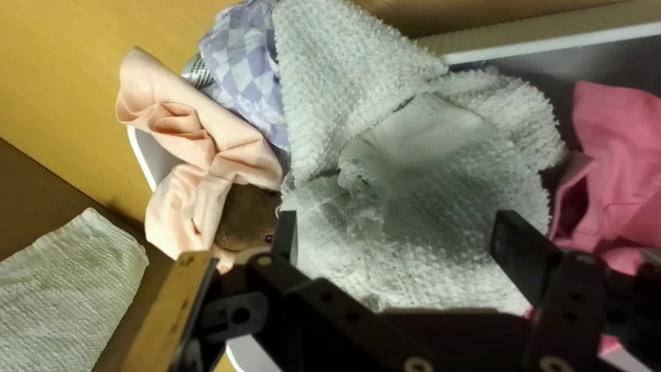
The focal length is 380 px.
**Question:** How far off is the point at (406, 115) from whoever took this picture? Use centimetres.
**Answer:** ~19.2 centimeters

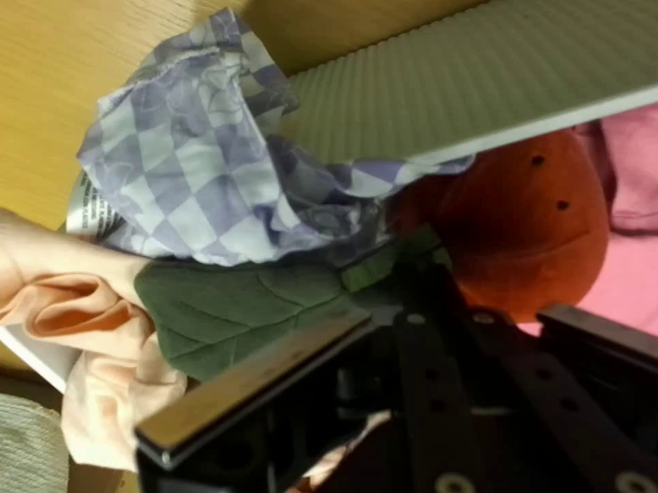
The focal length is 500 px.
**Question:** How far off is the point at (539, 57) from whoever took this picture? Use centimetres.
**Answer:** ~18.8 centimeters

